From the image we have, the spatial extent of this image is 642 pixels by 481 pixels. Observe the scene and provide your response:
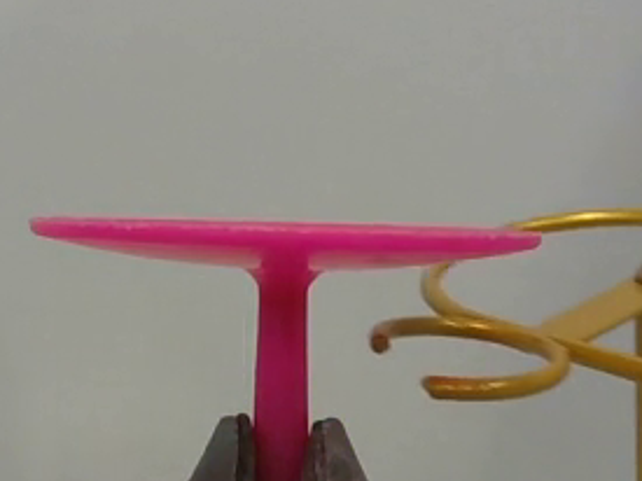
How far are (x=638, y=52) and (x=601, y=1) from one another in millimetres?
37

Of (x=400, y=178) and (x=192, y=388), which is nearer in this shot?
(x=400, y=178)

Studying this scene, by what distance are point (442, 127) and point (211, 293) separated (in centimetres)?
18.4

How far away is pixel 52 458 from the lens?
64.9 centimetres

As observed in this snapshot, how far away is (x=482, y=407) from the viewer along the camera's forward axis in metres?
0.613

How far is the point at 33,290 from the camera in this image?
61.7 cm

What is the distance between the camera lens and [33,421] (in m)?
0.643

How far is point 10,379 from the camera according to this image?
63.5cm

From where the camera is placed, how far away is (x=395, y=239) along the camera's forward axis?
0.390ft

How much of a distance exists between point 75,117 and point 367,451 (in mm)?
296

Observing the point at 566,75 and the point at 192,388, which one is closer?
the point at 566,75

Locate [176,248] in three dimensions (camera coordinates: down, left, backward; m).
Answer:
(0.001, 0.019, -0.121)

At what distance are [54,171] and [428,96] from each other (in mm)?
243

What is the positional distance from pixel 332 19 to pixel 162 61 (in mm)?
107

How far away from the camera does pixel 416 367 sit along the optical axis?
61.0cm

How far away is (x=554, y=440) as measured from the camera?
615 millimetres

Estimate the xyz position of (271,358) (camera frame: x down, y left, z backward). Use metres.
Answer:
(0.017, 0.007, -0.131)

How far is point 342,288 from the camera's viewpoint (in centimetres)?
60.0

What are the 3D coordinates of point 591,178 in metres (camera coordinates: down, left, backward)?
(-0.037, -0.165, -0.569)

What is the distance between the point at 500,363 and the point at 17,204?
336 millimetres
